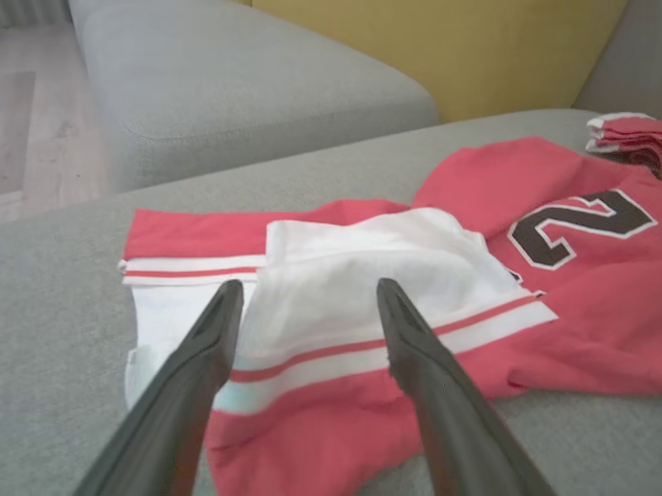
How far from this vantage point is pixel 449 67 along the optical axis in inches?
26.39

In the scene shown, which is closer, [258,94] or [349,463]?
[349,463]

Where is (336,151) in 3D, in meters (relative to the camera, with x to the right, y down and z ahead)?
(0.005, -0.096, 0.341)

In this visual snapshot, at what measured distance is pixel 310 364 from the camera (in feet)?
0.402

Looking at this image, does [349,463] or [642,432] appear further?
[642,432]

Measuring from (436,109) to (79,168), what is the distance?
97.3 centimetres

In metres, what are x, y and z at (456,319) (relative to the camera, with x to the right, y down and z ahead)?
(0.056, 0.032, 0.153)

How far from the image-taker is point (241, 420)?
10.6 cm

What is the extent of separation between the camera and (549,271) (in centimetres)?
20.9

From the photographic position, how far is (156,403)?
0.061m

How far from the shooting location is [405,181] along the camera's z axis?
289 mm

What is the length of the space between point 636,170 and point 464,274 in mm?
220

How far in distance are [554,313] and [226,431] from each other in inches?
6.33

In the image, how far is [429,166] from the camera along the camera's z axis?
31.5 centimetres

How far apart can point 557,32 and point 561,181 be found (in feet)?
1.687

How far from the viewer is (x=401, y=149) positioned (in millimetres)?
346

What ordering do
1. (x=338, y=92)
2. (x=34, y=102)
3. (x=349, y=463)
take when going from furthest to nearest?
(x=34, y=102) → (x=338, y=92) → (x=349, y=463)

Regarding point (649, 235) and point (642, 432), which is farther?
point (649, 235)

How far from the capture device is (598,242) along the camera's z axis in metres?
0.202

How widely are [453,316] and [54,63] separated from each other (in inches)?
91.96

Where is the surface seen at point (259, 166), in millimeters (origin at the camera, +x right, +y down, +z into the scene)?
(-65, -75, 308)

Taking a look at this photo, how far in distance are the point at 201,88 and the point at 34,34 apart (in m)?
2.670

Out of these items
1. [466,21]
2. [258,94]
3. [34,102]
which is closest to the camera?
[258,94]
